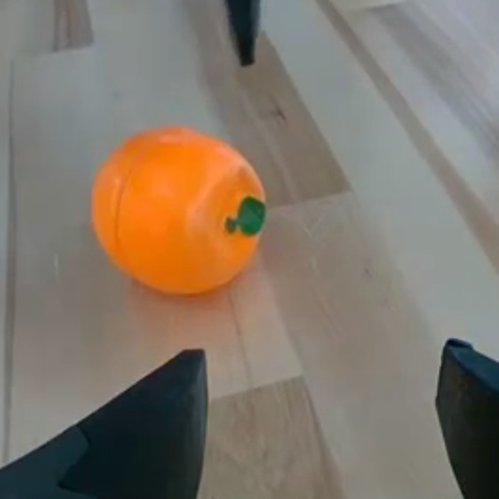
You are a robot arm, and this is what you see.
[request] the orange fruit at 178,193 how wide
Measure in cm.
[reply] 5.4 centimeters
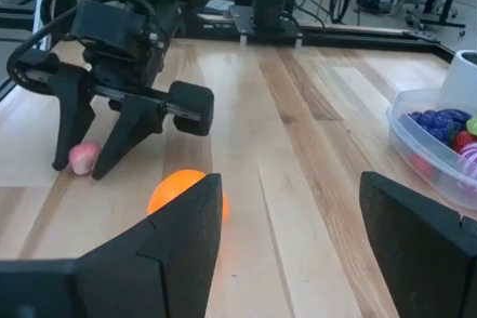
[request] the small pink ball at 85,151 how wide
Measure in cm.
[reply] 2.1 centimeters
